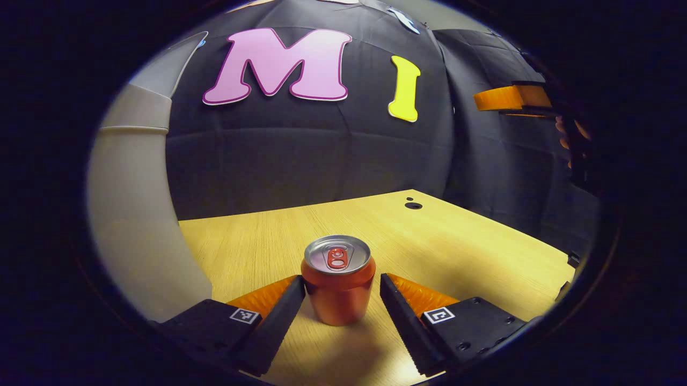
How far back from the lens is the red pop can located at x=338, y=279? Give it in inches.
~4.5 in
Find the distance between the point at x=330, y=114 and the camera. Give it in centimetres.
~39.4 cm
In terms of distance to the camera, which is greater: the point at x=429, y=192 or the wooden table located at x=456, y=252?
the point at x=429, y=192
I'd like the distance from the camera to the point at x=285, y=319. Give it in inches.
~3.2 in
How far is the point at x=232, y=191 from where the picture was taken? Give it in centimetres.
~38.4 cm
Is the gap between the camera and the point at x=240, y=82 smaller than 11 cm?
no
